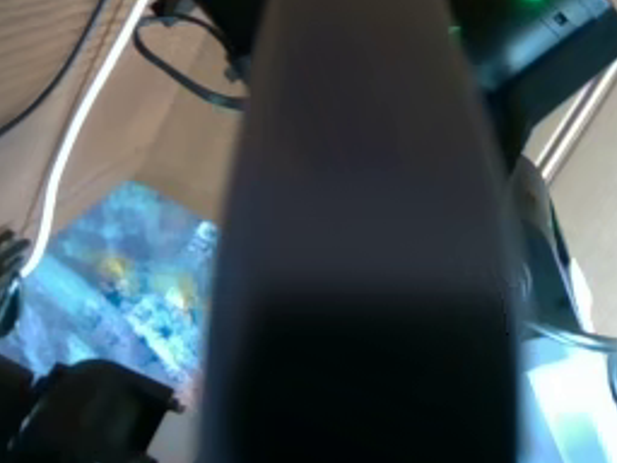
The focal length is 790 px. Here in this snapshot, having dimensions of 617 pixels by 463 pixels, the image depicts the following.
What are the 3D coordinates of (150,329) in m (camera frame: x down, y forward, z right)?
(0.130, 1.076, -0.215)

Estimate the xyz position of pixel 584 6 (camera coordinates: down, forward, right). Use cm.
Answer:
(-7.9, 26.8, 9.6)

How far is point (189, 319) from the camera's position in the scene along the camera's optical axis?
1.076m

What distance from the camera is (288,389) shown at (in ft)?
0.148

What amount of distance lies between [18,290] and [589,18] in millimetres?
458

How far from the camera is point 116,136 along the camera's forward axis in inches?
29.50

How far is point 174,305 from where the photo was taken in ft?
3.511

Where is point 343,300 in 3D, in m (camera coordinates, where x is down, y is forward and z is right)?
(0.004, 0.046, 0.002)

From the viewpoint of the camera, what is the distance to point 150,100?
81.0 cm

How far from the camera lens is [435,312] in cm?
4.6

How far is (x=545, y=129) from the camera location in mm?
931

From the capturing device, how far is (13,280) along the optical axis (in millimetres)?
568

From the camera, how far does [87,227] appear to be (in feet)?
3.365
